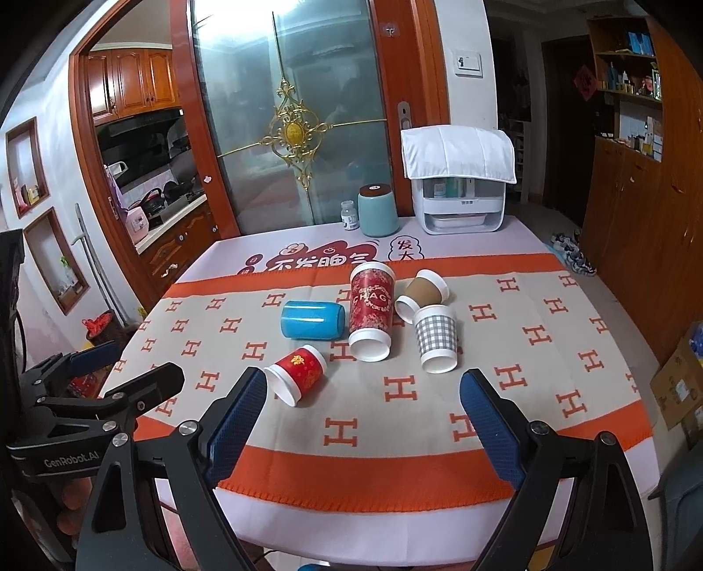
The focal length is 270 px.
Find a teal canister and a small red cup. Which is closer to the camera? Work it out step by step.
Teal canister: at (379, 221), depth ≈ 73.9 cm
Small red cup: at (294, 373), depth ≈ 36.1 cm
Compare the depths: 36.1 < 73.9
Answer: small red cup
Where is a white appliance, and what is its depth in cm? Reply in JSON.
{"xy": [472, 161], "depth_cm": 56.9}
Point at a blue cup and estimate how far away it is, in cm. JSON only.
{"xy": [303, 319], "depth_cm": 45.4}
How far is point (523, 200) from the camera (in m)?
2.79
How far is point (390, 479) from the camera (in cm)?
28.3
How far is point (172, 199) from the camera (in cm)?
169.6
